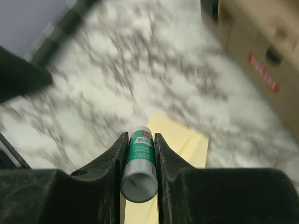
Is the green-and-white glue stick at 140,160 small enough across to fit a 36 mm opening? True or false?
True
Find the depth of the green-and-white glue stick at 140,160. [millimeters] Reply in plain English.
About 104 mm from the camera.
